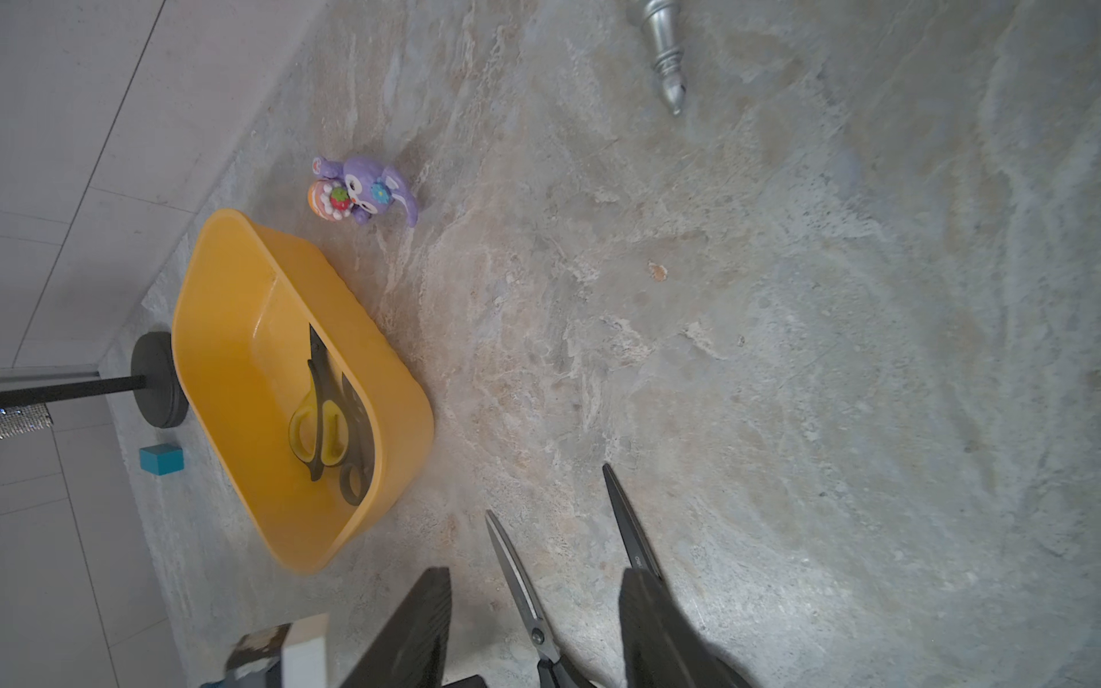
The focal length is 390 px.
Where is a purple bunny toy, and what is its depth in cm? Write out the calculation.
Pixel: (376, 184)
Edge pixels: (363, 224), (367, 158)
Apparent span = sqrt((367 - 363)^2 + (224 - 158)^2) = 66 px
Actual span ≈ 4.9 cm
Depth = focal length * actual span / apparent span = 390 * 4.9 / 66 = 29.0 cm
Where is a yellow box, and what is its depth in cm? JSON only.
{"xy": [265, 288], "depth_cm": 35.8}
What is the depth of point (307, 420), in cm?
35.5
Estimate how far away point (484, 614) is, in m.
0.291
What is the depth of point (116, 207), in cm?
38.6
